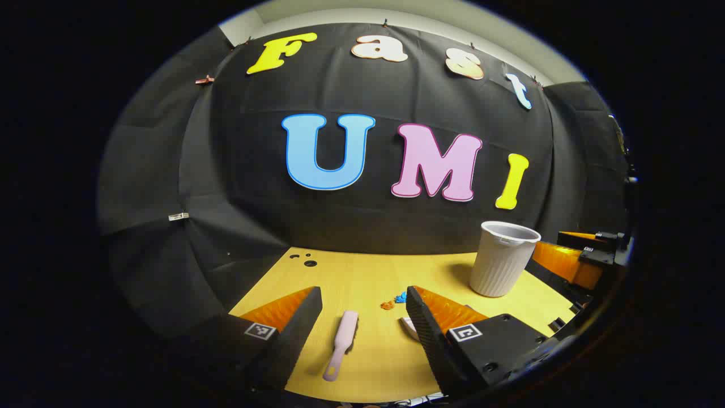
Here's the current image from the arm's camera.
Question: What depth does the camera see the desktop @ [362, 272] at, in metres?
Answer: about 0.636 metres

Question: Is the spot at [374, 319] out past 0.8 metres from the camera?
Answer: no

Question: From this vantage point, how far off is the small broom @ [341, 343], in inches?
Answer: about 9.9 inches

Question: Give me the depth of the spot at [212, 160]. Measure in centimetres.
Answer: about 58.5 centimetres

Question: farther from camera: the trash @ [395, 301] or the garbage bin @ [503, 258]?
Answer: the trash

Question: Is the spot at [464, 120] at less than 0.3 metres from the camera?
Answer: no

